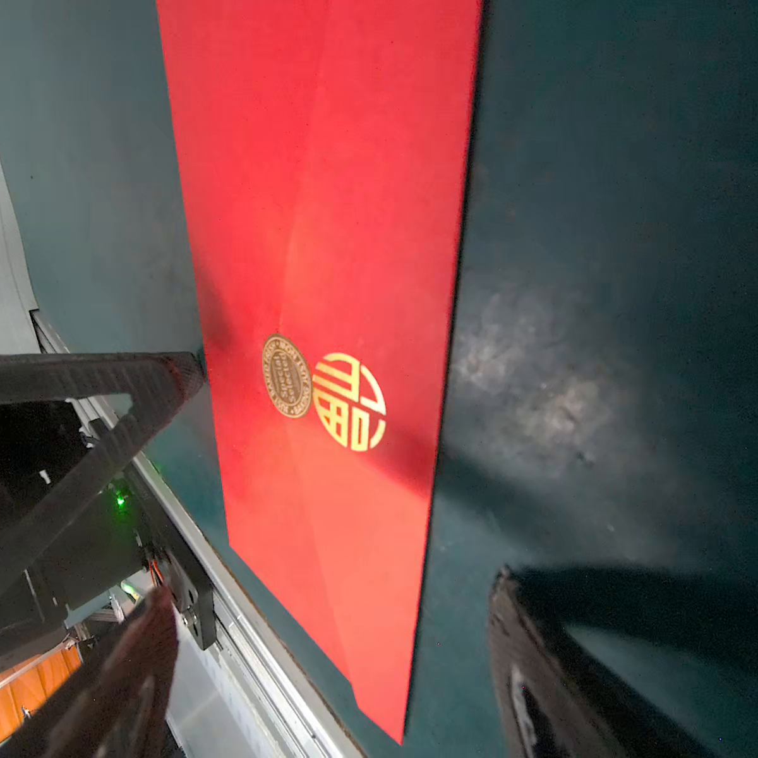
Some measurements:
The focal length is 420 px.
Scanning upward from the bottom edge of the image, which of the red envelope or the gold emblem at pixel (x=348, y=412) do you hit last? The red envelope
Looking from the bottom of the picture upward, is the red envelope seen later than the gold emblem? Yes
